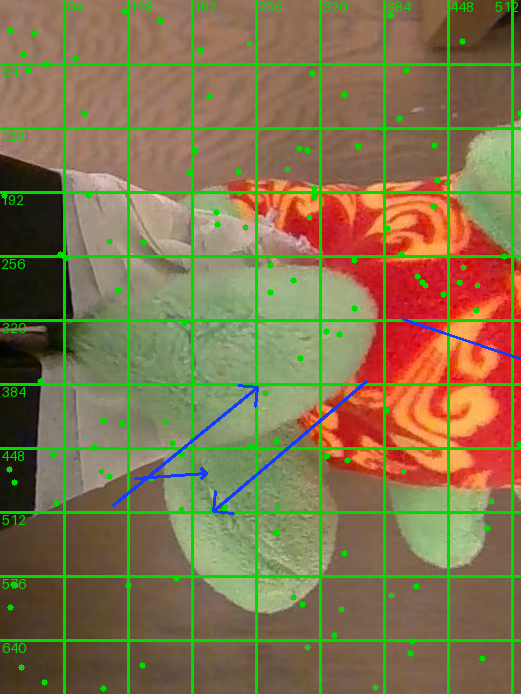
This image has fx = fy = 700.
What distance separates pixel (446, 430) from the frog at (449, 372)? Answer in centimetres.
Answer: Approximately 1.1 centimeters
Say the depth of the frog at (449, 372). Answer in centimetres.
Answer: Approximately 11.7 centimeters
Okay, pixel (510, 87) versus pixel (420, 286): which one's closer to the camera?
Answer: Pixel (420, 286)
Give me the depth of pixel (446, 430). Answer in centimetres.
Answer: Approximately 12.2 centimeters
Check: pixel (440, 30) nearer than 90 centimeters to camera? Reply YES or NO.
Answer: YES
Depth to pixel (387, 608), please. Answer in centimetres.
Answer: Approximately 61.1 centimeters
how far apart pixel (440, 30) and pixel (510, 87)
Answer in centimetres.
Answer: Approximately 9.8 centimeters
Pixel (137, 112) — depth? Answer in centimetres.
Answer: Approximately 56.0 centimeters
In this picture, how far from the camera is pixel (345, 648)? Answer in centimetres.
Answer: Approximately 61.4 centimeters
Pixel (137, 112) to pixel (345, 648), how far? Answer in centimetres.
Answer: Approximately 47.7 centimeters
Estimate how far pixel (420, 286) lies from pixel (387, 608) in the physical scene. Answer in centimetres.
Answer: Approximately 54.8 centimeters
